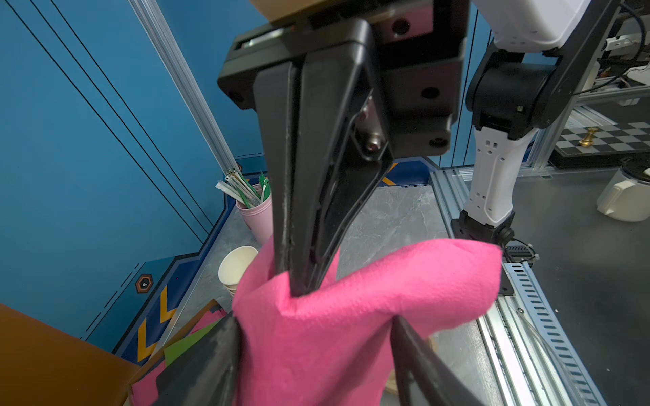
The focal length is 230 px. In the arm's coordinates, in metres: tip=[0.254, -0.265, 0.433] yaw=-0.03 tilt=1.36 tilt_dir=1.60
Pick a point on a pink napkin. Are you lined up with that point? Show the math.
Pink napkin: pixel (317, 357)
Where the gripper would land if it went straight down: (314, 330)
Offset right in the image ≈ 0.001 m
Offset up in the image ≈ -0.012 m
Image right, in the arm's axes = (cos(yaw), sin(yaw)) = (cos(-0.03), sin(-0.03)) = (1.000, -0.030)
Image up, in the arm's axes = (-sin(yaw), cos(yaw)) = (0.030, 1.000)
Move = offset right * image right + offset up * image up = 0.001 * (1.000, -0.030) + (-0.012) * (0.030, 1.000) = (0.001, -0.012) m
New position = tip + move = (0.254, -0.265) + (0.001, -0.012) = (0.255, -0.277) m
Length of the move = sqrt(0.001^2 + (-0.012)^2) = 0.012 m
Lined up (within 0.02 m)? 0.012 < 0.02, so yes
